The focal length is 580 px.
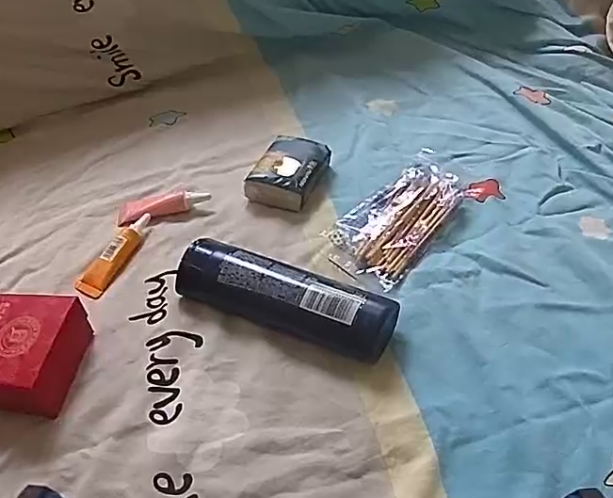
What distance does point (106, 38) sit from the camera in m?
0.517

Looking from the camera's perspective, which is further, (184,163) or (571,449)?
(184,163)

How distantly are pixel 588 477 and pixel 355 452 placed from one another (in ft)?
0.403

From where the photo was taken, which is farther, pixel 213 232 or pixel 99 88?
pixel 99 88

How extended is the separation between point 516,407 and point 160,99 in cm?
44.2

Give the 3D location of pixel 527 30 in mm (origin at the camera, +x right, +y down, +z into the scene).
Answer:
(238, -246, 569)

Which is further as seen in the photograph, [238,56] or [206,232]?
[238,56]

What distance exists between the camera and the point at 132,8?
20.00 inches

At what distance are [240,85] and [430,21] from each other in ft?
0.730

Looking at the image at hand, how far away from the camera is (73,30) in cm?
50.3

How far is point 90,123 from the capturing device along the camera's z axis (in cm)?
53.9

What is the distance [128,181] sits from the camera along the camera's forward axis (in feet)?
1.508

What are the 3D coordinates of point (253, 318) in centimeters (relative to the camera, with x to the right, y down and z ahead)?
(-3.1, 4.0, 33.5)

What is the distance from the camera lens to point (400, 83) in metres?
0.537

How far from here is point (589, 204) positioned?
0.399 meters

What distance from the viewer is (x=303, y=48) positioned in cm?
59.0

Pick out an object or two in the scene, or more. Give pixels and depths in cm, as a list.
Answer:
- small blue packet [287,173]: 41.2 cm
- orange tube [111,258]: 38.4 cm
- red box [22,354]: 29.5 cm
- pink tube [162,206]: 41.9 cm
- dark blue can [287,298]: 32.1 cm

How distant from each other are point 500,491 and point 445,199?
0.693ft
